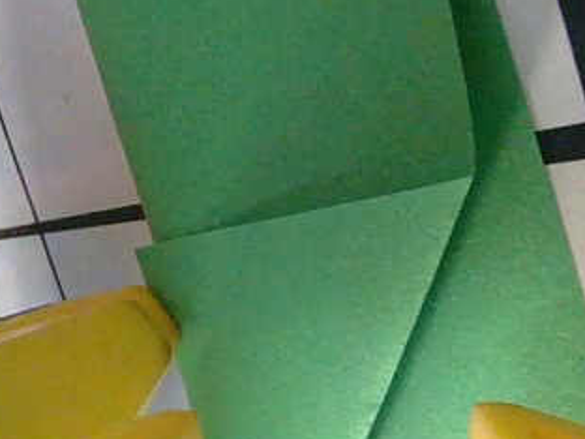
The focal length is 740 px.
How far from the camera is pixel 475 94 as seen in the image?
0.087 metres

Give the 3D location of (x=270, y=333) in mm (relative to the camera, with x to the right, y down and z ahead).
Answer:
(-4, 20, 132)

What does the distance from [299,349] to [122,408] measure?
3.4cm

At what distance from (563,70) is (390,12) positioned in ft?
0.083

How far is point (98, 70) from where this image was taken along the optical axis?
0.166m

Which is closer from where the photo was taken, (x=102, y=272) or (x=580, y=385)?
(x=580, y=385)

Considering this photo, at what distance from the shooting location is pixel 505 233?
0.091 metres

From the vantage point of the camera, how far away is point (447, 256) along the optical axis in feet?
0.330

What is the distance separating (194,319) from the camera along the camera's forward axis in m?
0.149

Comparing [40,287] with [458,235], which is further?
[40,287]

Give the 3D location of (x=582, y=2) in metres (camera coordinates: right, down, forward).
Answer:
(0.030, -0.022, 0.073)

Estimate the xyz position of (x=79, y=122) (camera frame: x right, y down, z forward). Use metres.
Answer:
(-0.053, -0.024, 0.185)

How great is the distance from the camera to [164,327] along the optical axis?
0.486ft

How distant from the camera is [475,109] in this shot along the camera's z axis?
0.290ft

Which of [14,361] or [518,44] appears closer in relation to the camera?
[518,44]

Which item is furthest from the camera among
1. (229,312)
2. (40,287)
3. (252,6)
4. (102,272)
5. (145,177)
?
(40,287)

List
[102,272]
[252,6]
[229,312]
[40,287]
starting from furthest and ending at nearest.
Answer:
[40,287] → [102,272] → [229,312] → [252,6]

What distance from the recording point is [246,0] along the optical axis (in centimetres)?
11.6

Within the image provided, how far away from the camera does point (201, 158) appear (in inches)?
5.62

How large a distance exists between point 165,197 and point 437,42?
3.38 inches

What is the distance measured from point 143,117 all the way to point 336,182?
60 mm

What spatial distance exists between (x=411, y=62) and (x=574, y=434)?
0.048 m
